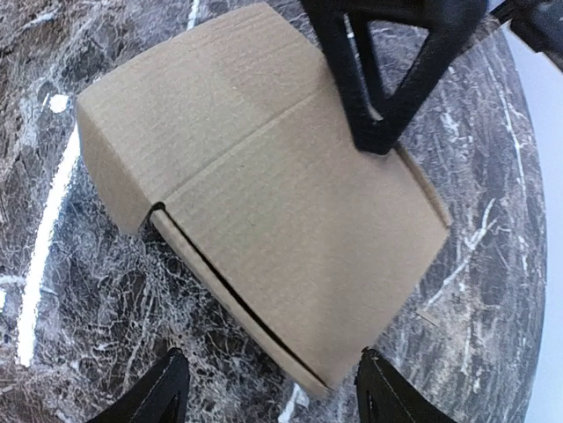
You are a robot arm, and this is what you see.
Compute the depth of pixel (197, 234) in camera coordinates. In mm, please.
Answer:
102
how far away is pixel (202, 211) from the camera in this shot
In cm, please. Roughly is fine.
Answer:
10
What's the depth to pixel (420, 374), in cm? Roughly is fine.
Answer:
20
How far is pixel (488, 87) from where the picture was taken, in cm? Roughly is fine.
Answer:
32
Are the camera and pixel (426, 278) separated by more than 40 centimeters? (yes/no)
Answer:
no
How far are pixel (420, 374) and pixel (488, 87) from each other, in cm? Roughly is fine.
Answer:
37
